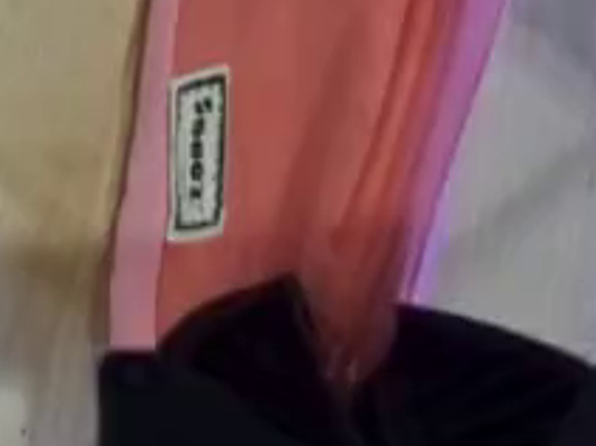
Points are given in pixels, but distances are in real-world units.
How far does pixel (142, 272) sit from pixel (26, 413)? 1.9 inches
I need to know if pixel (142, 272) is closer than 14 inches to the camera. Yes
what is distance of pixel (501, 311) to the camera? 11.3 inches
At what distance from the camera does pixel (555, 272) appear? 11.5 inches
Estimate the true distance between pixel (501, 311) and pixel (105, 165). 4.4 inches
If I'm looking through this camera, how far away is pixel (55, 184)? 10.1 inches
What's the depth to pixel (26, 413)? 9.7 inches
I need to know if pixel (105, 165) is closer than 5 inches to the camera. No
